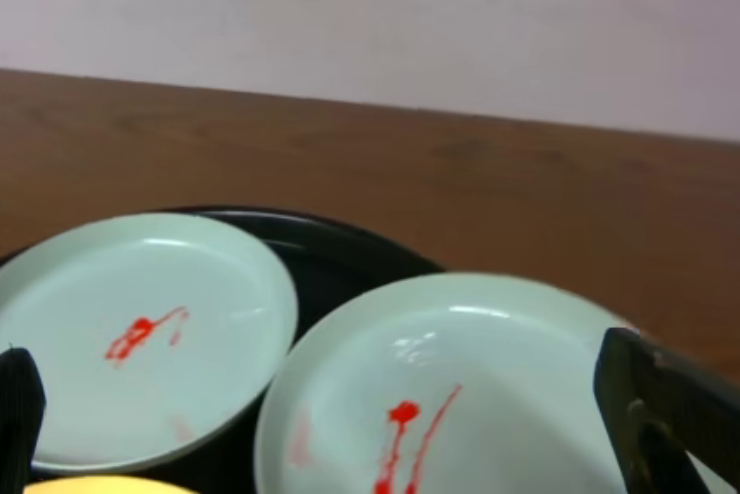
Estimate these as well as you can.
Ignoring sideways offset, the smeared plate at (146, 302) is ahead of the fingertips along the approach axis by 20 centimeters.
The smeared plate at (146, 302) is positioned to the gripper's left.
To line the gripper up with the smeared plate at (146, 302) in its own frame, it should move 9 centimeters to the left and 14 centimeters down.
